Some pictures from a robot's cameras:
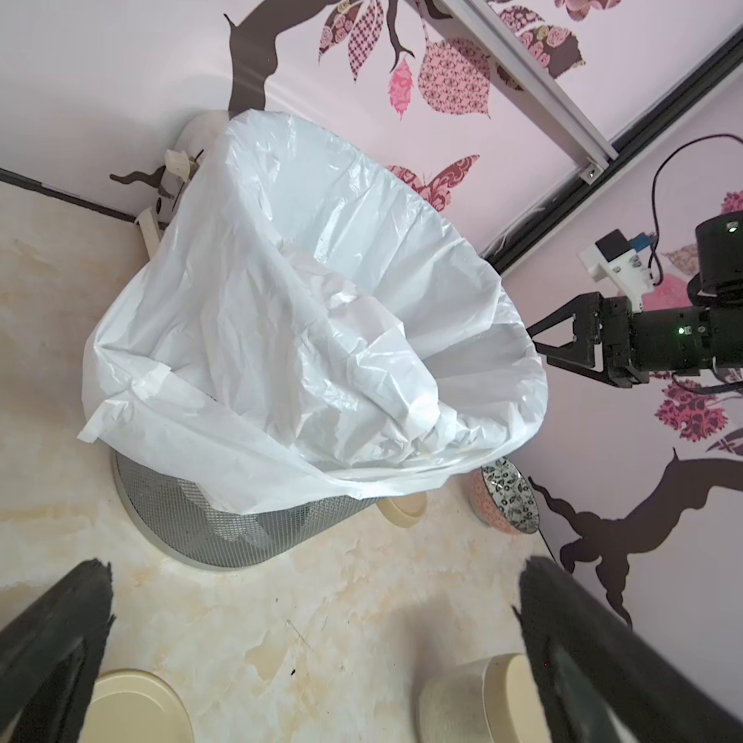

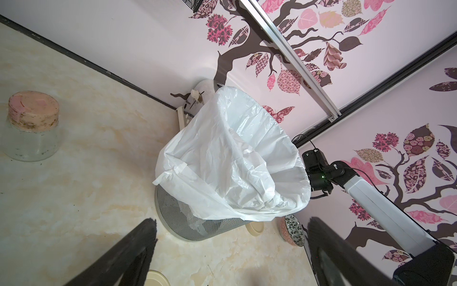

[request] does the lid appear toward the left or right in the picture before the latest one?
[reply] Left
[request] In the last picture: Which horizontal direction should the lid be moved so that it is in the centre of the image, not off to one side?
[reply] Right
